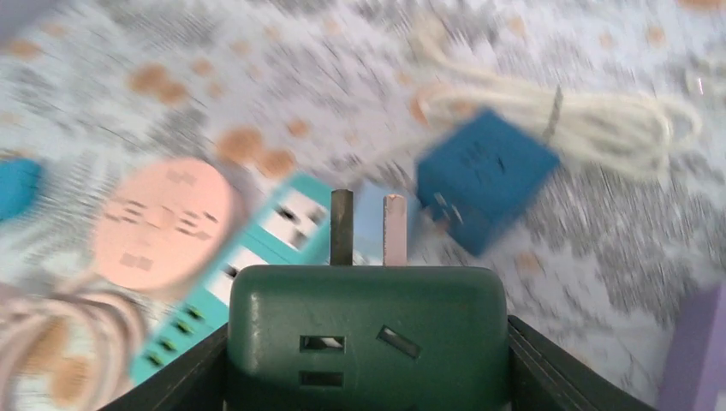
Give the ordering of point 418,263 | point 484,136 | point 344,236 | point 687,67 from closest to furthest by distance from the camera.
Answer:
point 344,236 → point 484,136 → point 418,263 → point 687,67

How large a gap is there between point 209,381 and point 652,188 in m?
0.296

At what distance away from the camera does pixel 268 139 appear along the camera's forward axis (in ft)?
1.018

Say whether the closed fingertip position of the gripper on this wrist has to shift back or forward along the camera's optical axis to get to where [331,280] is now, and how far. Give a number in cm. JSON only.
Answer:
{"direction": "back", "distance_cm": 2.8}

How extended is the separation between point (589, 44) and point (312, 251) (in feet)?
0.988

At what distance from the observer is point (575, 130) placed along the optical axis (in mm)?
253

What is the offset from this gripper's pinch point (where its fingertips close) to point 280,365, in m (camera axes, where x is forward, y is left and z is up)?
(-0.031, 0.017, 0.007)

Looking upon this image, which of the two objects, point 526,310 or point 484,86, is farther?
point 484,86

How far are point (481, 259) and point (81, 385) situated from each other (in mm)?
270

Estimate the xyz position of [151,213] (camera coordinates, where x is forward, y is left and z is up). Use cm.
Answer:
(25.4, 14.8, -0.3)

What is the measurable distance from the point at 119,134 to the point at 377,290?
0.361 m

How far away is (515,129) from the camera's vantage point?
0.215 meters

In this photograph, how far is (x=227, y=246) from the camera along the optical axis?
0.246m

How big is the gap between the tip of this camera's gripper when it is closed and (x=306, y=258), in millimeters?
135

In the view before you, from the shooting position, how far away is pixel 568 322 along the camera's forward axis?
0.219m

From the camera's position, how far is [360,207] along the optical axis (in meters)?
0.241

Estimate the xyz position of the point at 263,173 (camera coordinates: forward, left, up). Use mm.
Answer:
(295, 81, 28)

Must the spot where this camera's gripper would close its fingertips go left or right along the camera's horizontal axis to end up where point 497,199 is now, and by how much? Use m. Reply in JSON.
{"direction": "right", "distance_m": 0.069}

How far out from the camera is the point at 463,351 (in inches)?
2.51

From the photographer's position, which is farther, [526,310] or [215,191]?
[215,191]

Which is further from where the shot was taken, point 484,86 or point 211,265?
point 484,86

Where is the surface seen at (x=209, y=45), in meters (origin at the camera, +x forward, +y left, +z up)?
(0.377, 0.160, 0.168)

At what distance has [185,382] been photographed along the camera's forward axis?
6.4 centimetres

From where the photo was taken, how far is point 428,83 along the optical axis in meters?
0.319

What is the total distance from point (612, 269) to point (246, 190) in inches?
10.29

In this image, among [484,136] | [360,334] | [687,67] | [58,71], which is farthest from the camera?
[58,71]

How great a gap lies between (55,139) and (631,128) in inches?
18.69
